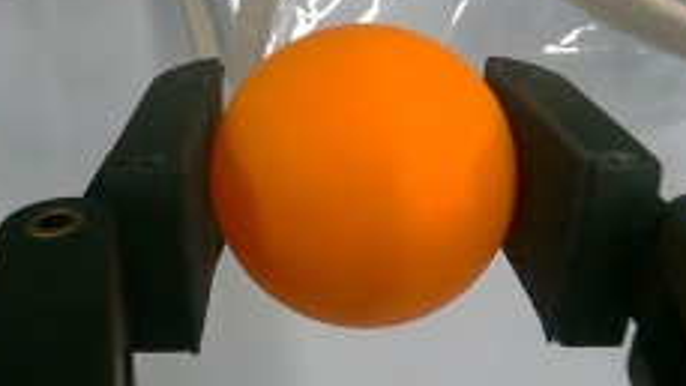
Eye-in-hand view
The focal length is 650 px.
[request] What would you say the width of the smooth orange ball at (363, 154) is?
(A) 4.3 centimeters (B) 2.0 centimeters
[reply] (A)
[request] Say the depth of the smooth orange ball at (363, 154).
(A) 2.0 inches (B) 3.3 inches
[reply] (B)
